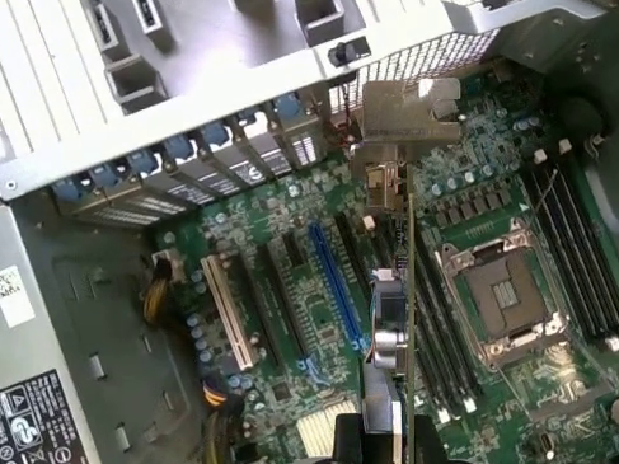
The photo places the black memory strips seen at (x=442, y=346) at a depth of 362 millimetres.
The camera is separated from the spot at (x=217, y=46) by 409 millimetres.
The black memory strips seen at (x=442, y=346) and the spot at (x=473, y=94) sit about 192 millimetres from each other.
